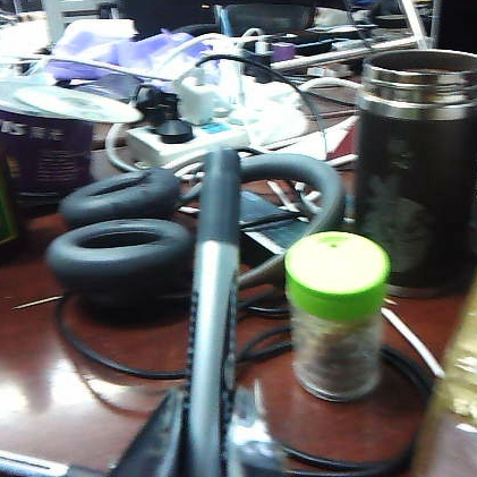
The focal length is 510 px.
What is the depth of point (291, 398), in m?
0.285
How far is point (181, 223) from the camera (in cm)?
46.2
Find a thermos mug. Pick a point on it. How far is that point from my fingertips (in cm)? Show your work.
Where the fingertips would meet: at (204, 404), depth: about 9.6 cm
Thermos mug: at (425, 120), depth: about 30.6 cm
Ahead = object depth - fingertip depth = 30.6 - 9.6 = 21.0 cm
Right of the fingertips: about 11.2 cm
Down from the fingertips: about -8.6 cm
Straight-line distance = sqrt(ahead^2 + right^2 + down^2) = sqrt(21.0^2 + 11.2^2 + (-8.6)^2) = 25.3 cm
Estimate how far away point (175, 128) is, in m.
0.571
